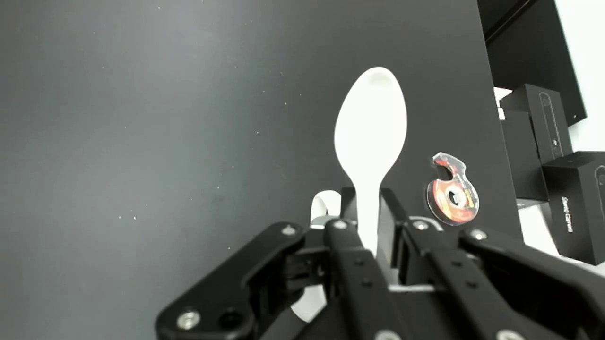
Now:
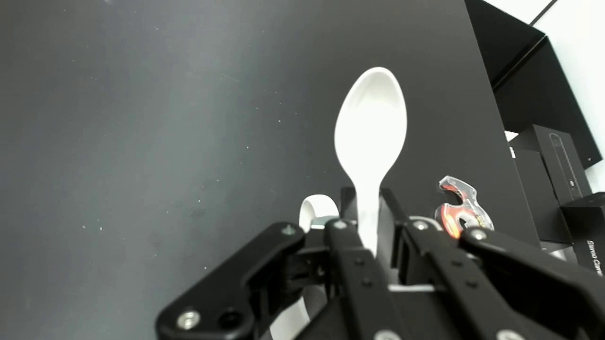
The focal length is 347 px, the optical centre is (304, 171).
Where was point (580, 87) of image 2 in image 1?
[574, 42]
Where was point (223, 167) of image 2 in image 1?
[236, 155]
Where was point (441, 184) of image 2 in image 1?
[434, 159]
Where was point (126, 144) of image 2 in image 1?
[145, 138]
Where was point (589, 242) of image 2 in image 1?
[563, 199]
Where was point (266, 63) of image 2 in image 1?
[268, 42]
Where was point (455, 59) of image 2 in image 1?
[453, 27]
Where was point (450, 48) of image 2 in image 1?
[449, 15]
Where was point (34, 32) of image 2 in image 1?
[38, 22]
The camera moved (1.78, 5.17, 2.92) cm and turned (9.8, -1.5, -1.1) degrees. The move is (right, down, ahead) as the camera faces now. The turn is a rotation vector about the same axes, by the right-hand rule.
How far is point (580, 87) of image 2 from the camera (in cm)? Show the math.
Match in image 1: (574, 42)
Lens distortion: small
Corrected for the turn = (574, 42) rotated by (-9.8, 1.5, 1.1) degrees = (578, 109)
Shift in y = 109 - 87 = 22 px
Pixels from centre = 109 - 171 = -62 px
Depth = (focal length * move down - pixels from centre * move ahead) / shift = (347 * 5.17 - (-62) * 2.92) / 22 = (1793.99 - (-181.04)) / 22 = 1975.03 / 22 = 89.8 cm
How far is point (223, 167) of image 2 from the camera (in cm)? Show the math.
Match in image 1: (236, 155)
Lens distortion: small
Corrected for the turn = (236, 155) rotated by (-9.8, 1.5, 1.1) degrees = (245, 213)
Shift in y = 213 - 167 = 46 px
Pixels from centre = 213 - 171 = 42 px
Depth = (focal length * move down - pixels from centre * move ahead) / shift = (347 * 5.17 - 42 * 2.92) / 46 = (1793.99 - 122.64) / 46 = 1671.35 / 46 = 36.3 cm
